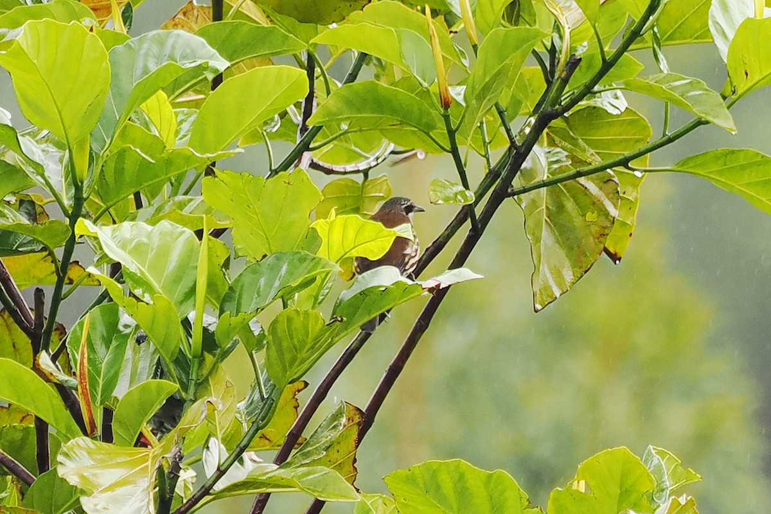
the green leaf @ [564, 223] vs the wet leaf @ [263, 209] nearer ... wet leaf
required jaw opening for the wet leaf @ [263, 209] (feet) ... 0.3
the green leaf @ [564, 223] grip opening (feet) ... 0.3
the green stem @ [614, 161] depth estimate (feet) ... 3.8
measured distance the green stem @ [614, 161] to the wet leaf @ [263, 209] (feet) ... 1.2
